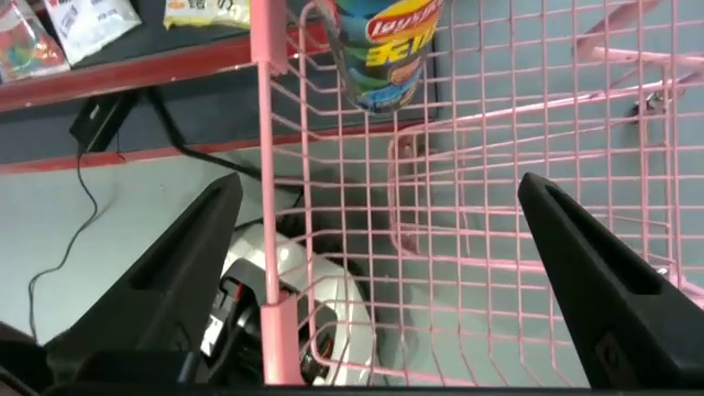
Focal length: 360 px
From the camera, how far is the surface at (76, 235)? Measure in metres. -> Approximately 1.252m.
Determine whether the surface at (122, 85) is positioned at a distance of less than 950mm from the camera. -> yes
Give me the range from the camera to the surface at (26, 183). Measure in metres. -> Roughly 1.271m.
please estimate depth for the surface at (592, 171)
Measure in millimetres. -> I'd say 840mm.
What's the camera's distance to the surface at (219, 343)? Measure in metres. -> Estimated at 0.865m.
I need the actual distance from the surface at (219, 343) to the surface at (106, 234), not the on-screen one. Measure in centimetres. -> Straight line: 66.3cm.
